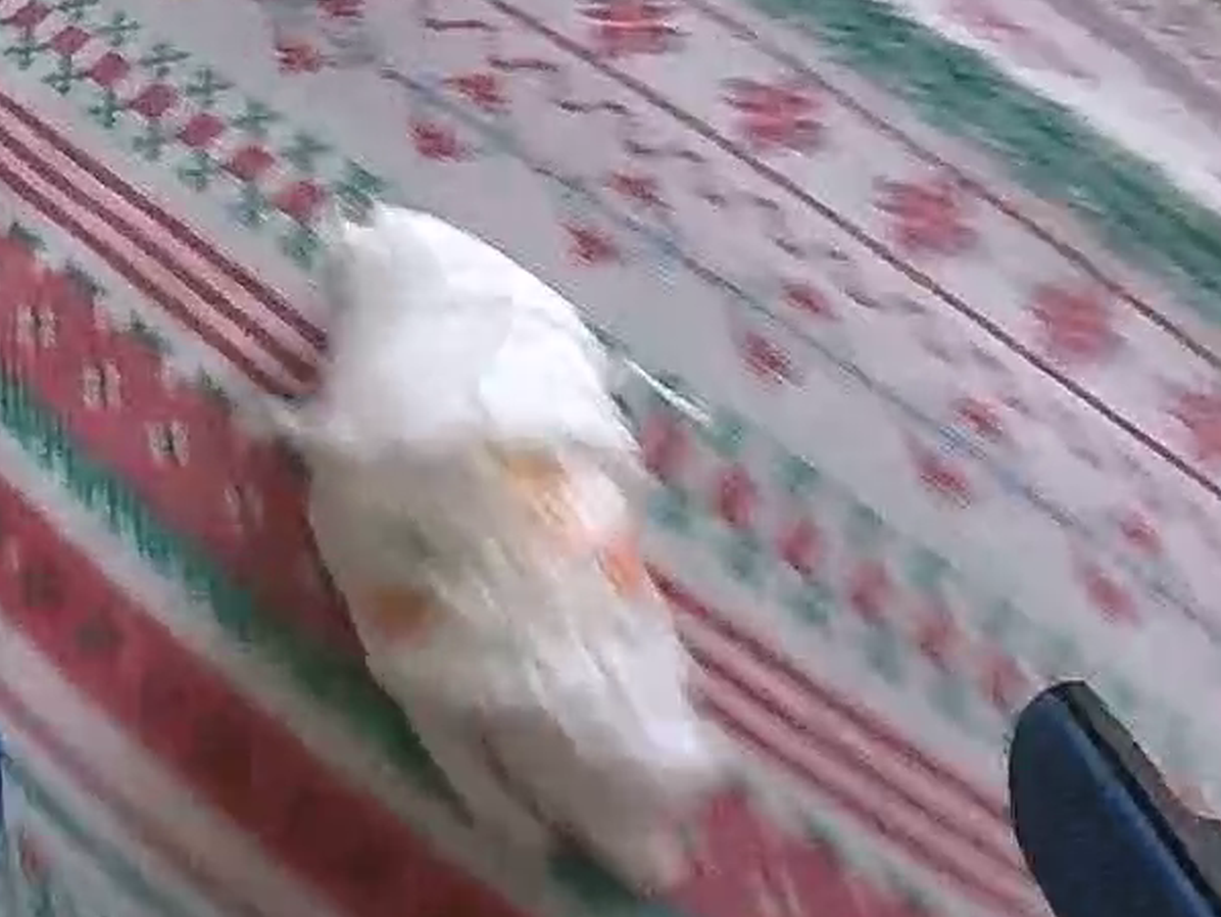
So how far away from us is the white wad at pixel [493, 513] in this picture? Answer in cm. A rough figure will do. 14 centimeters from the camera.
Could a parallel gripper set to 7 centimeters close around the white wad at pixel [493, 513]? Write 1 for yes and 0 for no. 1
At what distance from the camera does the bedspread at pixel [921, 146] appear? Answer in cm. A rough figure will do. Its depth is about 19 centimeters.
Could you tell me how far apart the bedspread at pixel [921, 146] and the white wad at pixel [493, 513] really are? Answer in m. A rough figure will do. About 0.10 meters apart.
